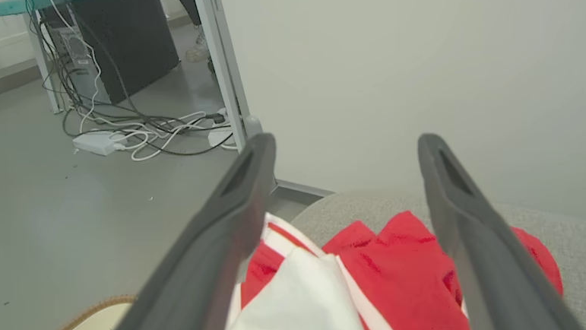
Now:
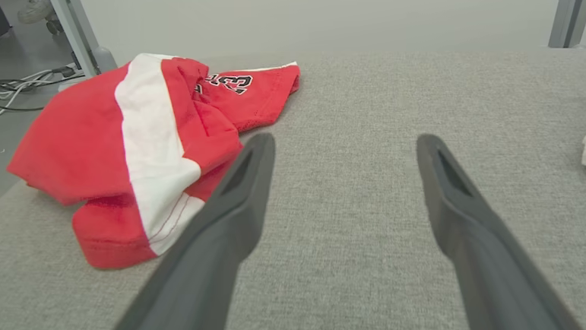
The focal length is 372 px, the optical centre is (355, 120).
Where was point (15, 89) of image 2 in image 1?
[172, 131]
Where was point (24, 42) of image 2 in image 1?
[189, 77]
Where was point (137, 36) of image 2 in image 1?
[287, 110]
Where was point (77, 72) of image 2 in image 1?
[227, 122]
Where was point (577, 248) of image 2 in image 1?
out of view
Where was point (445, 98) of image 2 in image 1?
out of view
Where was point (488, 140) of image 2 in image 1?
out of view
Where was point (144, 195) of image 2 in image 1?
out of view
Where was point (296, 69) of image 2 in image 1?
hidden
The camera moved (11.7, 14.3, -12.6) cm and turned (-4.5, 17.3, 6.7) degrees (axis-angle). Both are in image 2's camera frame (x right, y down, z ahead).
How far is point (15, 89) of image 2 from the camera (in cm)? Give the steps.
Same point in image 1: (172, 131)
Lens distortion: too large to triangulate
Depth ≈ 121.9 cm
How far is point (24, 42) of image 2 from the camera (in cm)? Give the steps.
Same point in image 1: (189, 77)
Lens distortion: too large to triangulate
Depth ≈ 159.8 cm
